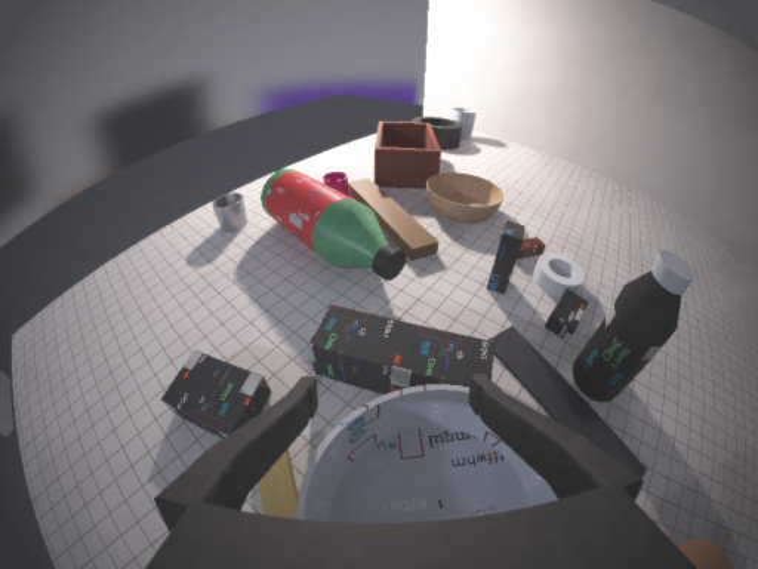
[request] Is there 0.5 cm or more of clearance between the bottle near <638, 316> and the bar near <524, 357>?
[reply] yes
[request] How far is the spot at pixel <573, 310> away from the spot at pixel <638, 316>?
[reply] about 10.6 cm
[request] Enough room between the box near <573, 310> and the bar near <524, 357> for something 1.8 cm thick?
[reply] yes
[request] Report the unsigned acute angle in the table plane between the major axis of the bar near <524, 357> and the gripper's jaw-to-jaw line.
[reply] about 61°
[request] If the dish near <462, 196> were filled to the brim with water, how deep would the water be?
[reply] about 3.0 cm
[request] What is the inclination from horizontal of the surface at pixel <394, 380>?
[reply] about 90°
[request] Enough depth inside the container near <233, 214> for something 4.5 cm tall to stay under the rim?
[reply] no
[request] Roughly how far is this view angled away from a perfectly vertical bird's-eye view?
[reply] about 48°
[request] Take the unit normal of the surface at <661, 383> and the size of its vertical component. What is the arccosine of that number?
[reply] about 0°
